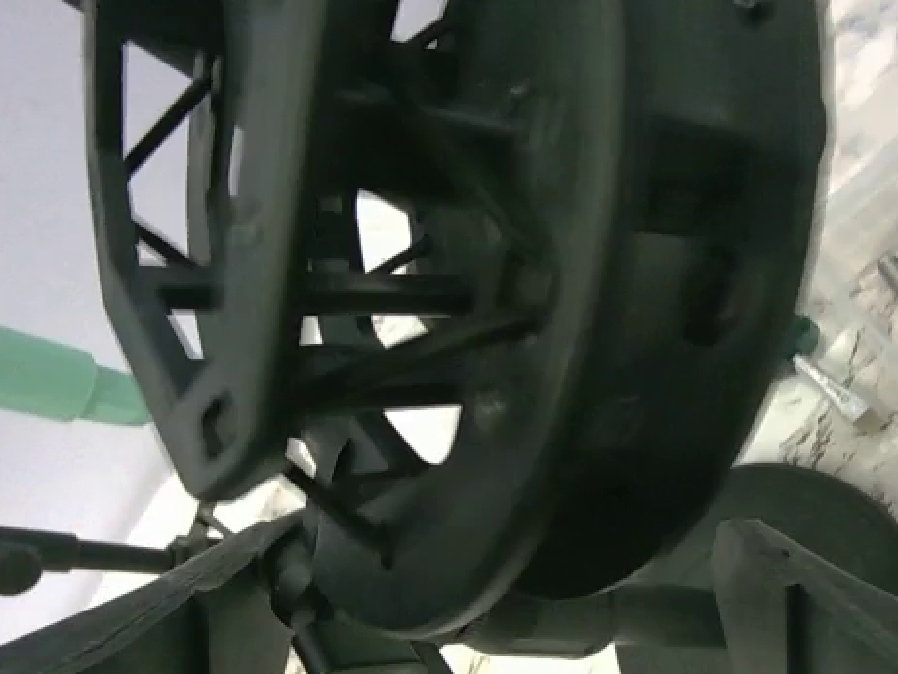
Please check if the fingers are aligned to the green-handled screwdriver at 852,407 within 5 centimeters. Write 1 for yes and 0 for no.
0

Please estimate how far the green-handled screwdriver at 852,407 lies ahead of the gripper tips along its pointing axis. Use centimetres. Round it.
9 centimeters.

